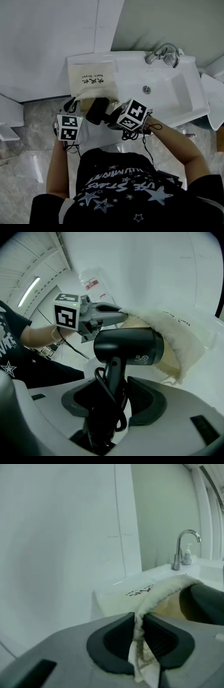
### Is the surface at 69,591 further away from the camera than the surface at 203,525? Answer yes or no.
no

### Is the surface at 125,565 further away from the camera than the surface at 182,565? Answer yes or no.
no

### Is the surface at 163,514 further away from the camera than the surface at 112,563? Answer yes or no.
yes

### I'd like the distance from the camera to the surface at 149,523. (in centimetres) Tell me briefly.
51.5cm from the camera.

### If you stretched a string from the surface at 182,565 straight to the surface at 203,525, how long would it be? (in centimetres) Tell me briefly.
Straight line: 136.3cm.

